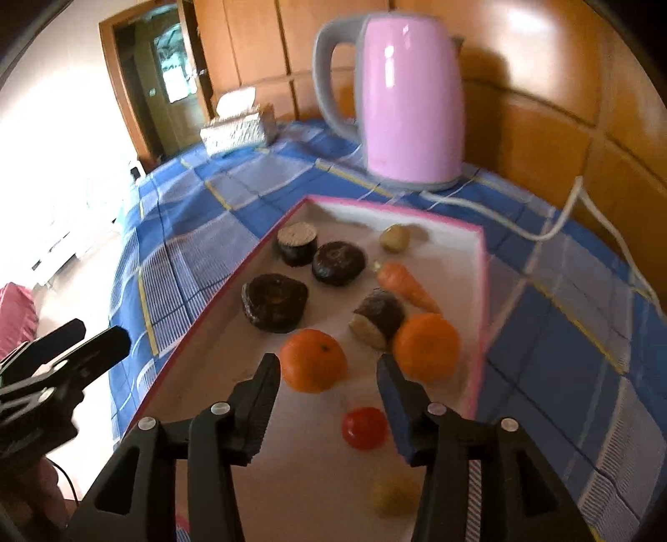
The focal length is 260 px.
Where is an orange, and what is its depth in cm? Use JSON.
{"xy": [313, 365], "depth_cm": 14.0}
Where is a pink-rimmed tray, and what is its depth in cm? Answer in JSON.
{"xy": [482, 292], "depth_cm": 16.1}
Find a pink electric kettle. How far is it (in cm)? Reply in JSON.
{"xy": [407, 104], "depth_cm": 22.6}
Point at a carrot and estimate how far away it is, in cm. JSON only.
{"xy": [407, 286], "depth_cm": 18.9}
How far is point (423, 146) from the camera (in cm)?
25.8
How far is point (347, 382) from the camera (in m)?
0.161
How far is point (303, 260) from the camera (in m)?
0.230
